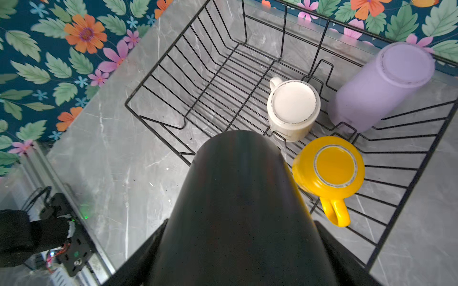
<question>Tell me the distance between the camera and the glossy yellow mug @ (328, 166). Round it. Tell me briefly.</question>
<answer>Around 21 centimeters.</answer>
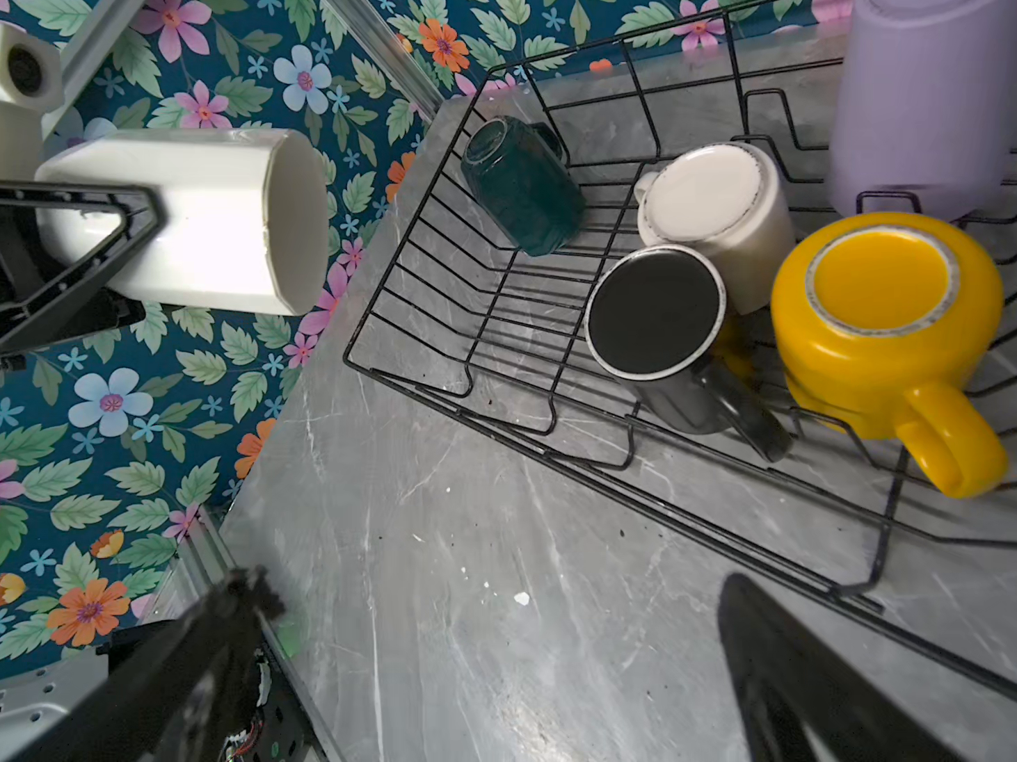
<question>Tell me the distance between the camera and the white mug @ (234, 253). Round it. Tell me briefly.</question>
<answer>Around 20 centimeters.</answer>
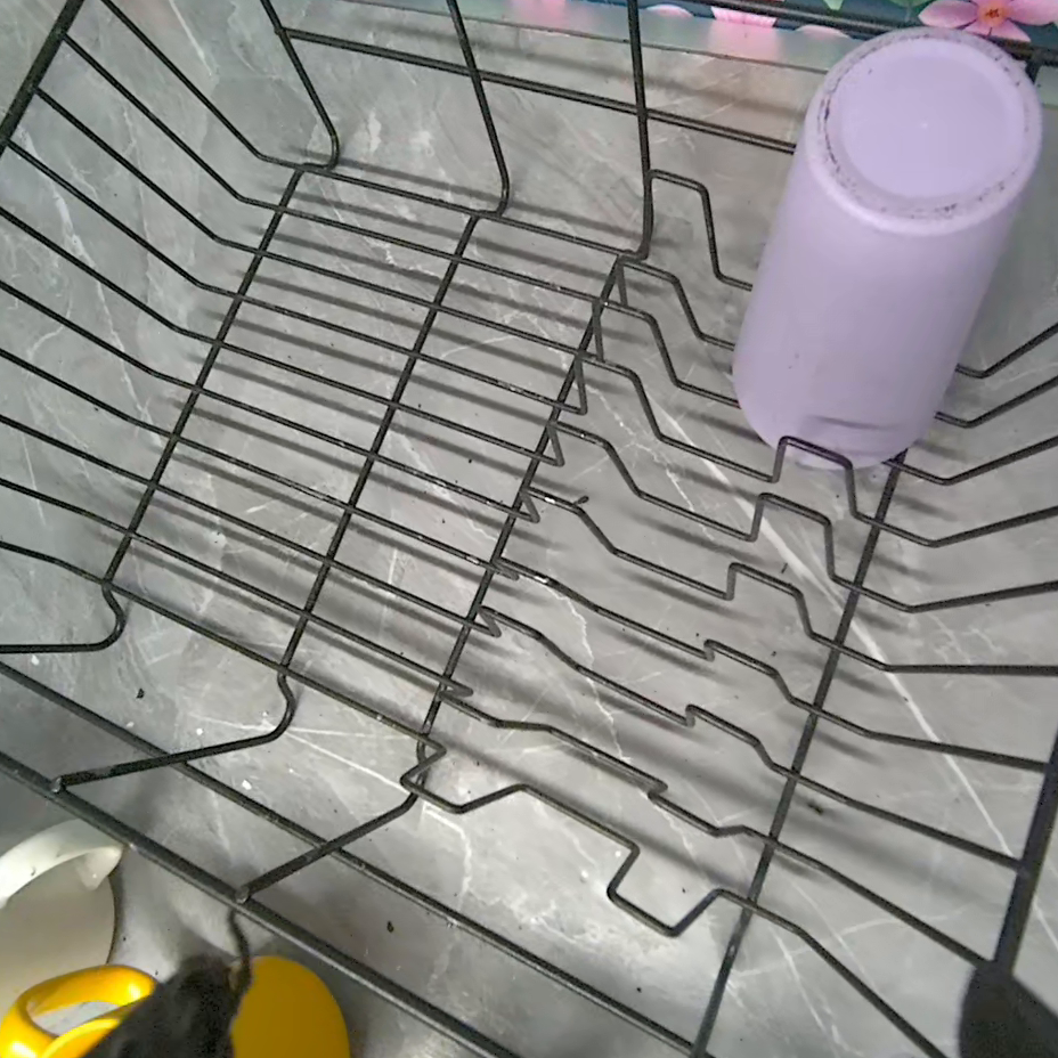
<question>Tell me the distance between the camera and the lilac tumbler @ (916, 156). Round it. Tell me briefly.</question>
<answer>Around 20 centimeters.</answer>
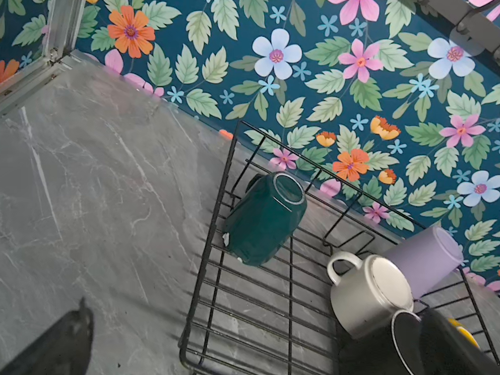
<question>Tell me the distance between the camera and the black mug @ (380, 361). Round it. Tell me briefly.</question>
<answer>Around 38 centimeters.</answer>
